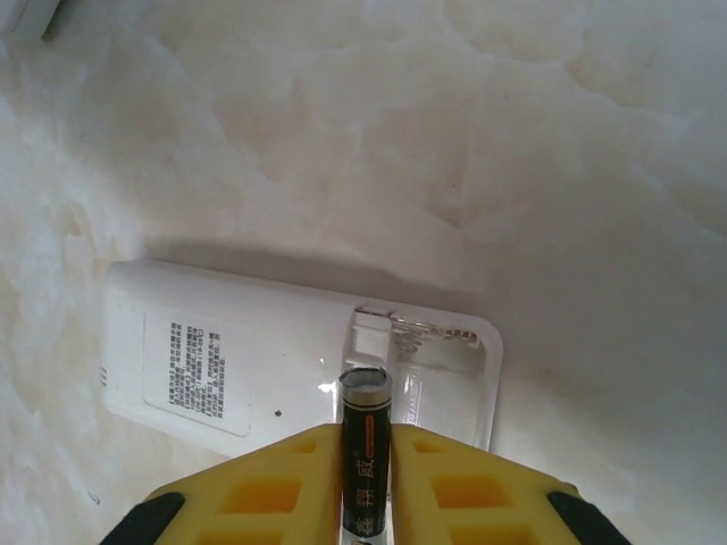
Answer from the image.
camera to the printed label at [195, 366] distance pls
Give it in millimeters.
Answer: 131
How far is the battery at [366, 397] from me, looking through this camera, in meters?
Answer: 0.082
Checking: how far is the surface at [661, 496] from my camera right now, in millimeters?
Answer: 104
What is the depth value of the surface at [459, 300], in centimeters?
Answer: 11.8
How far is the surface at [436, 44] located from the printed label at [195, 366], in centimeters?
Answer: 11.1
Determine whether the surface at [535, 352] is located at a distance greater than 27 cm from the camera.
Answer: no
